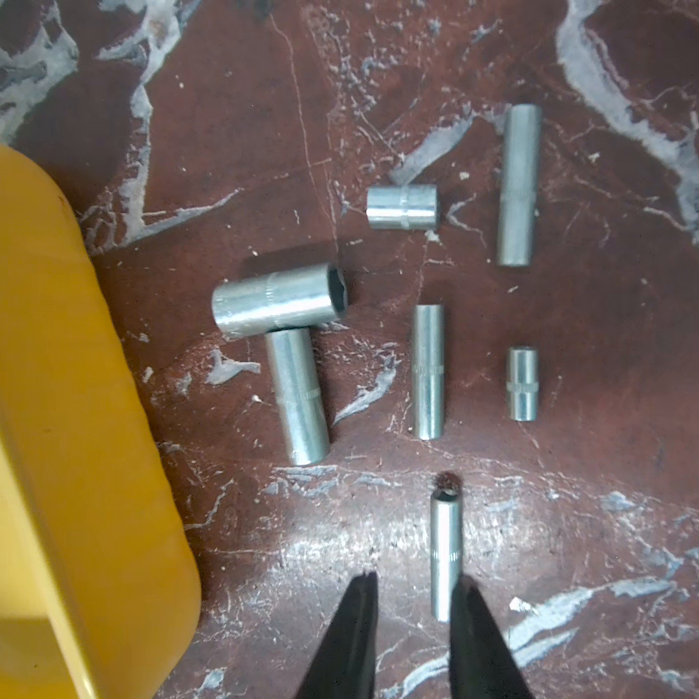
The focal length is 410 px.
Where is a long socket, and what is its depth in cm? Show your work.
Pixel: (429, 312)
Edges: (427, 304), (427, 439)
Span in pixels = 439 - 304 = 135 px
True span ≈ 4.6 cm
Depth = focal length · true span / span in pixels = 410 · 4.6 / 135 = 14.0 cm
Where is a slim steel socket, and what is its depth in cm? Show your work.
Pixel: (291, 347)
Edges: (276, 400), (320, 392)
Span in pixels = √((320 - 276)² + (400 - 392)²) = 45 px
True span ≈ 1.7 cm
Depth = focal length · true span / span in pixels = 410 · 1.7 / 45 = 15.5 cm
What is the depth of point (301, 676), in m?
0.19
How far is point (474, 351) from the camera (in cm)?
15.6
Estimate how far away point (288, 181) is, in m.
0.16
